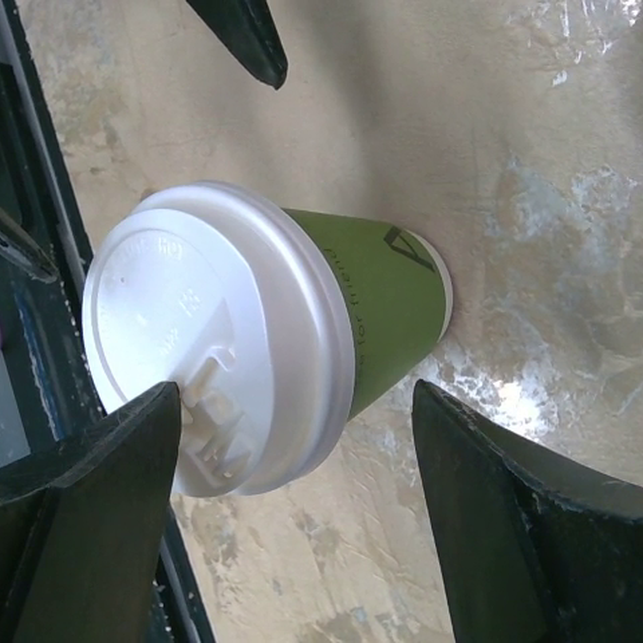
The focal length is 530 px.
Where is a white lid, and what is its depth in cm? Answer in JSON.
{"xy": [213, 298], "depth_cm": 12.9}
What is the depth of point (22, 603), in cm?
6.5
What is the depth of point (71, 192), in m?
0.37
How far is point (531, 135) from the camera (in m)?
0.20
